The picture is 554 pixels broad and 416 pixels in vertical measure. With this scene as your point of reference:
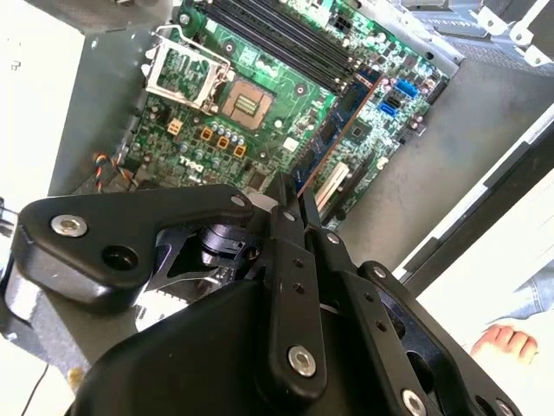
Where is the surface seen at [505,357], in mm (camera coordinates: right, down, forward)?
(494, 322, 728)

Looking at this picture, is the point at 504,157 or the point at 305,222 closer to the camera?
the point at 305,222

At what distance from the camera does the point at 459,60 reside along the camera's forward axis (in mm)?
321

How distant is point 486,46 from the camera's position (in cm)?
23.5

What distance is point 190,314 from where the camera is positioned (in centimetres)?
7.0

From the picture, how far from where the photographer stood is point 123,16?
0.245 metres

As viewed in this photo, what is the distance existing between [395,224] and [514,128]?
0.120 m

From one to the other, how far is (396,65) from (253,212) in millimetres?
271

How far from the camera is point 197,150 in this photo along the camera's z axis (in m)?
0.355

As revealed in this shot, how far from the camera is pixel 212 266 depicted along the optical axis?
0.353 ft

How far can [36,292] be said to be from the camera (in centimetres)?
6.7

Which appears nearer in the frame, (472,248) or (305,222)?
(305,222)

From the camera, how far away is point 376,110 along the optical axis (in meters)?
0.337

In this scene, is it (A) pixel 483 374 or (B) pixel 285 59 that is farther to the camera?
(B) pixel 285 59

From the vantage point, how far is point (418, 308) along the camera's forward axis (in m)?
0.105

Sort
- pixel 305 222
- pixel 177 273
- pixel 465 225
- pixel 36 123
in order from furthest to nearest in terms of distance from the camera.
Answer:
pixel 465 225
pixel 36 123
pixel 305 222
pixel 177 273

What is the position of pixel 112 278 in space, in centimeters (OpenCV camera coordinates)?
(-3.1, 1.4, 6.5)

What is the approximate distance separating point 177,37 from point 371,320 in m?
0.295

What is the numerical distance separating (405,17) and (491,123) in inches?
4.84

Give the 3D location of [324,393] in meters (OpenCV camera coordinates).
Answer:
(0.009, 0.035, 0.065)

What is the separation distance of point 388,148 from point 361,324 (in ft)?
1.009

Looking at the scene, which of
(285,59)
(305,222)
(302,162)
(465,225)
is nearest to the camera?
(305,222)

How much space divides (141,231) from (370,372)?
5.8 centimetres
